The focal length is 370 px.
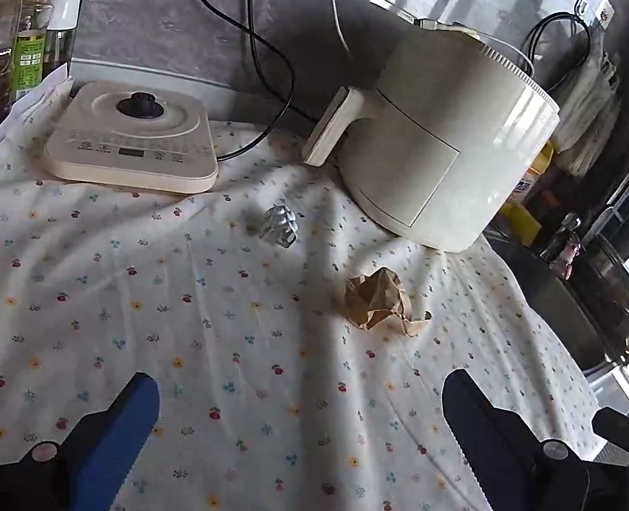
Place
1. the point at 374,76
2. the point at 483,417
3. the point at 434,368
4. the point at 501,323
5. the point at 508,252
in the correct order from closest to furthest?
the point at 483,417 → the point at 434,368 → the point at 501,323 → the point at 374,76 → the point at 508,252

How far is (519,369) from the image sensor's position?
1.185 feet

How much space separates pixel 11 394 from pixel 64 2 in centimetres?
39.0

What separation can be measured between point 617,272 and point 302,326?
0.760m

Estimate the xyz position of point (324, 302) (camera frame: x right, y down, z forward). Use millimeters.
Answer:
(8, 38, 297)

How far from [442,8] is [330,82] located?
23.0 centimetres

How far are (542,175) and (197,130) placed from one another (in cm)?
77.7

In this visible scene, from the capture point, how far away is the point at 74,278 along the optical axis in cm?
21.2

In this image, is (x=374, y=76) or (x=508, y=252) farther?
(x=508, y=252)

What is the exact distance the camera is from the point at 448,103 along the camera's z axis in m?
0.349

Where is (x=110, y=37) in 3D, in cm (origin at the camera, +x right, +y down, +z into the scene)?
(-26.0, -28.9, 37.0)

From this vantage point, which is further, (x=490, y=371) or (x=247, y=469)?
(x=490, y=371)

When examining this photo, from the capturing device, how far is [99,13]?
34.1 centimetres

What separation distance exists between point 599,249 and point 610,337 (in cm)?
20.4

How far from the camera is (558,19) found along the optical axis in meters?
0.510

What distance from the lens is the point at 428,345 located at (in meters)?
0.323

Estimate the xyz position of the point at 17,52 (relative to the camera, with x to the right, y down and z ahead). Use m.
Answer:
(-0.296, -0.213, 0.243)

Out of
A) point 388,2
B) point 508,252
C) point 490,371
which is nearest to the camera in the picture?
point 490,371

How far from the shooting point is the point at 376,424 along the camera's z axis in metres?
0.236

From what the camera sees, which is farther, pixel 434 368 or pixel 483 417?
pixel 434 368

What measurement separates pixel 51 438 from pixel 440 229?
1.430ft

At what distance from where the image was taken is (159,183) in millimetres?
298

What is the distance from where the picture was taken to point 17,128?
26.9 cm
